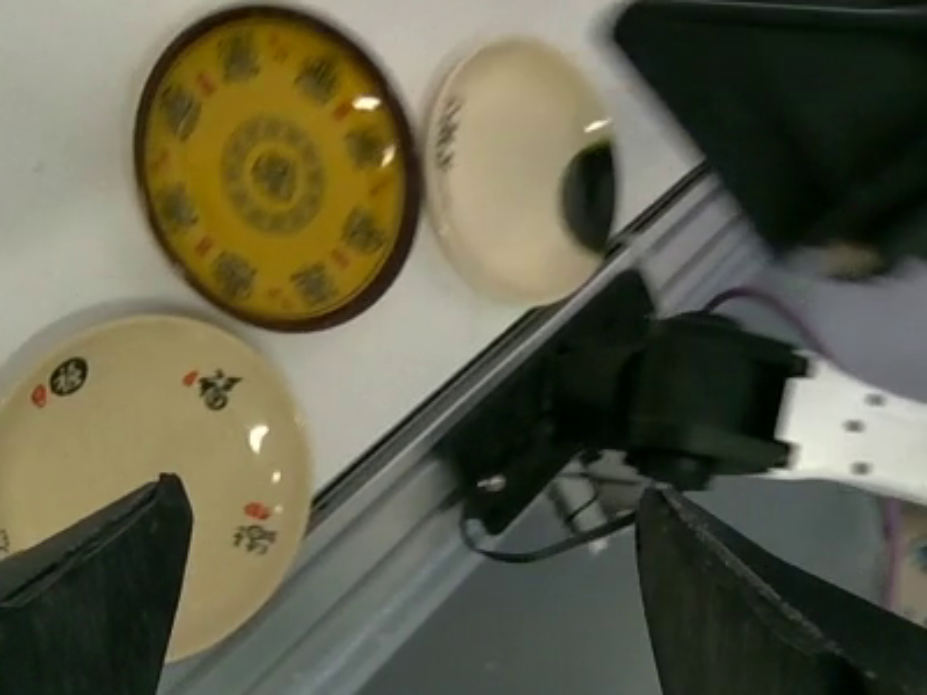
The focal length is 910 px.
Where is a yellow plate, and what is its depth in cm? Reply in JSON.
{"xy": [276, 167], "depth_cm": 42.6}
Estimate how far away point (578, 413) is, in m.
0.519
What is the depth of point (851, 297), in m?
0.725
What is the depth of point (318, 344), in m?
0.451
